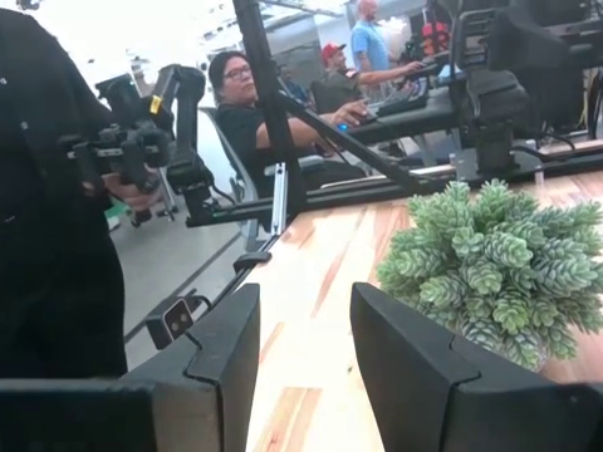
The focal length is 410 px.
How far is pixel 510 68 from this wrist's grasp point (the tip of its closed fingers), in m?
0.430

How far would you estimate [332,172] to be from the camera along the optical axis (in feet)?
2.820

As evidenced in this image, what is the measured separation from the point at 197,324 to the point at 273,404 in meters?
0.305

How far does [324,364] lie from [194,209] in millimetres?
627

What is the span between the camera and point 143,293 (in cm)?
266.9

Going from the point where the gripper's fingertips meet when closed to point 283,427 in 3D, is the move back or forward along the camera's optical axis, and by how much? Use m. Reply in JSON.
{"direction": "forward", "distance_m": 0.216}

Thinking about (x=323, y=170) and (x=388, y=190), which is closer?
(x=388, y=190)

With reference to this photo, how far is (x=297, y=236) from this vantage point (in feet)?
2.361

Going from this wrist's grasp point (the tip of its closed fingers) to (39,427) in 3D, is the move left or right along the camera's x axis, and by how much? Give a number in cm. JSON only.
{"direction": "left", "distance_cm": 2.4}

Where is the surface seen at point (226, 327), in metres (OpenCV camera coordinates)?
(-0.014, 0.019, 0.076)

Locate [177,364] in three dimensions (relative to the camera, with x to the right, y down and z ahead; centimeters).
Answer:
(-1.9, 2.1, 6.1)

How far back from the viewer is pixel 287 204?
31.87 inches

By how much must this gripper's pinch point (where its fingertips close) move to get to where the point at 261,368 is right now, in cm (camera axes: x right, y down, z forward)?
(-4.1, 12.2, 29.2)

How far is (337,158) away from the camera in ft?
2.799

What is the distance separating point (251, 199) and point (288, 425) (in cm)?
65.8

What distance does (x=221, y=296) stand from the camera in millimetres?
568

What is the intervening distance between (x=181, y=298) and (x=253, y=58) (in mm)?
460

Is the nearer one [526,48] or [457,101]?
[526,48]

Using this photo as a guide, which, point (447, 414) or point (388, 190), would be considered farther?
point (388, 190)

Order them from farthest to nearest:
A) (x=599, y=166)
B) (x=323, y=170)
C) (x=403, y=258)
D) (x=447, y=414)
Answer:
(x=323, y=170), (x=599, y=166), (x=403, y=258), (x=447, y=414)

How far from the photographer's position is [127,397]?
1.33 inches

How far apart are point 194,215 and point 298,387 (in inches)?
25.18

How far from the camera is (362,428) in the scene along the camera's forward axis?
0.307 m

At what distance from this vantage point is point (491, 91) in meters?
0.643

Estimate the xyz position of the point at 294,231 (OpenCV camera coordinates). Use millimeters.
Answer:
(-14, 10, 745)

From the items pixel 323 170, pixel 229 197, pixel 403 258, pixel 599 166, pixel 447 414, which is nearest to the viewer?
pixel 447 414

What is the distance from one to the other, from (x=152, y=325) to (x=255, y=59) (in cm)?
50.2
